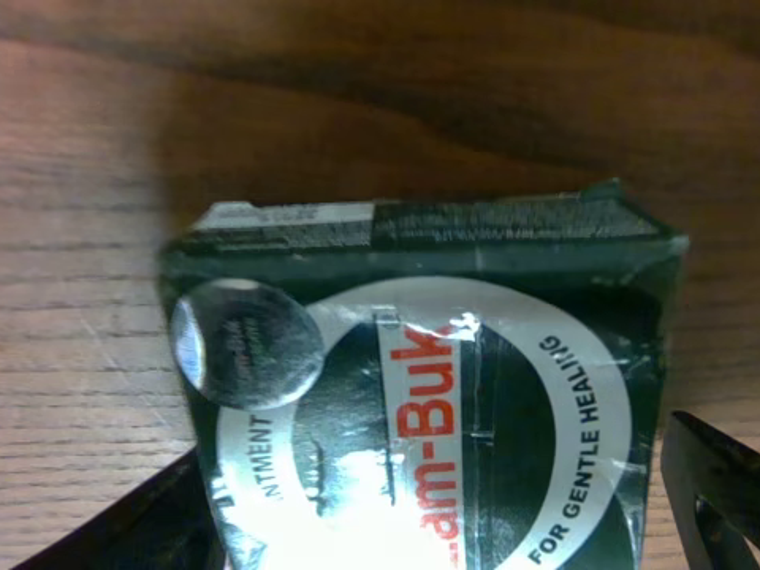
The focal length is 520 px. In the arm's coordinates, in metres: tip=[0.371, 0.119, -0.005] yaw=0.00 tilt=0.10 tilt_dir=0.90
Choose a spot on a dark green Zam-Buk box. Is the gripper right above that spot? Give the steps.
Dark green Zam-Buk box: at (420, 341)
Where the gripper would land: (428, 453)
Offset right in the picture ≈ -0.002 m
Offset up in the picture ≈ 0.038 m
Picture right, in the arm's axes = (cos(yaw), sin(yaw)) = (cos(0.00), sin(0.00)) = (1.000, 0.000)
Picture up, in the arm's axes = (-sin(yaw), cos(yaw)) = (0.000, 1.000)
Move = offset right · picture right + offset up · picture up = -0.002 · (1.000, 0.000) + 0.038 · (0.000, 1.000) = (-0.002, 0.038) m
Target = tip + move = (0.371, 0.119) + (-0.002, 0.038) = (0.369, 0.157) m
Length of the move = √((-0.002)² + 0.038²) = 0.038 m
Lined up (within 0.02 m)? 0.038 ≥ 0.02, so no
